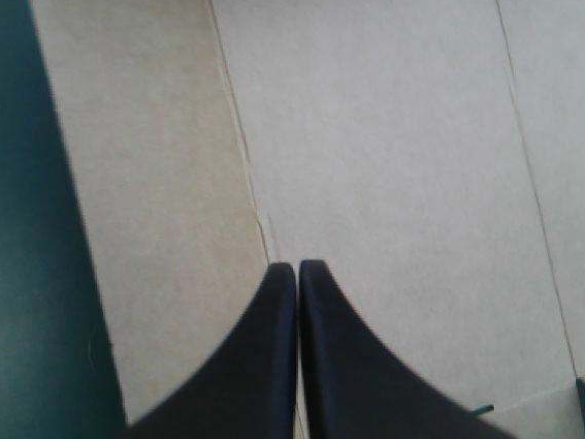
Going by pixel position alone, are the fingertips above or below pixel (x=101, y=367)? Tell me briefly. The fingertips appear above pixel (x=101, y=367) in the frame.
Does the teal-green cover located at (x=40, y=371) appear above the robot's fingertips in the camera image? No.
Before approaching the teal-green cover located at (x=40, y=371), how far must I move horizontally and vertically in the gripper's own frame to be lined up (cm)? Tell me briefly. You'd move 12.8 cm left and 11.9 cm down.
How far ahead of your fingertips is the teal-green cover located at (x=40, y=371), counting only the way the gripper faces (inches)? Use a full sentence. For the fingertips to be even with the teal-green cover located at (x=40, y=371), the arm must advance 4.3 in.
